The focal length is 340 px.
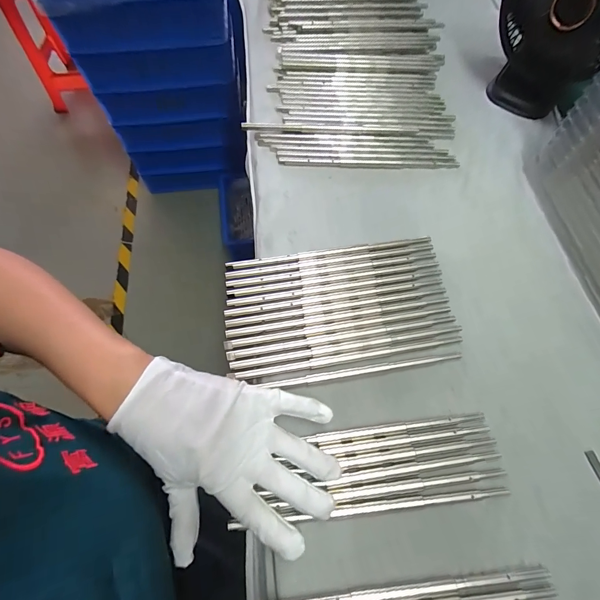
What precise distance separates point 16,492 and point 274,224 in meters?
0.287

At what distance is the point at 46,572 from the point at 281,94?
19.70 inches

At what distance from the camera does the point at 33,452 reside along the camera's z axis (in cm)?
19.3

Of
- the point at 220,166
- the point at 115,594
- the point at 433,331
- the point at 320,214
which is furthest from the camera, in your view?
the point at 220,166

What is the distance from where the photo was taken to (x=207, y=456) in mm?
236

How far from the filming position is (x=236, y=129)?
1111mm

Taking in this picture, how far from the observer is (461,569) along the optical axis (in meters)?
0.242

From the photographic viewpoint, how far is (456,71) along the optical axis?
1.545 feet

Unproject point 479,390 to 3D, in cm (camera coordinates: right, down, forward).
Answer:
(15.6, 7.8, 29.4)

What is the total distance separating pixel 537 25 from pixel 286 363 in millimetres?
481

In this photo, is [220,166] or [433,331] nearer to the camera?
[433,331]

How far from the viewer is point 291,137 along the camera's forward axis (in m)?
0.411

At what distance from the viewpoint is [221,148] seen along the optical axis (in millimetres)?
1163

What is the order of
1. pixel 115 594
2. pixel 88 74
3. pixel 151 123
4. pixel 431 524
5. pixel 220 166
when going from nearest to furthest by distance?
1. pixel 115 594
2. pixel 431 524
3. pixel 88 74
4. pixel 151 123
5. pixel 220 166

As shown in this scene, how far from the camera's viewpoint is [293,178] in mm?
393

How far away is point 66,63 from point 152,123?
99.9 centimetres

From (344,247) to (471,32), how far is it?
42.5cm

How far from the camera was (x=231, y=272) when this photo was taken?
0.334m

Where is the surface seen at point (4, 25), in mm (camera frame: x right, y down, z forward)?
(-1668, -1548, 1903)

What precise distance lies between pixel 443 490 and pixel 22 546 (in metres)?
0.264

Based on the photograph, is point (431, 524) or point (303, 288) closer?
point (431, 524)

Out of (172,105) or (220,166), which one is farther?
(220,166)

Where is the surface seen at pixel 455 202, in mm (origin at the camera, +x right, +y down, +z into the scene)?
(175, -109, 379)
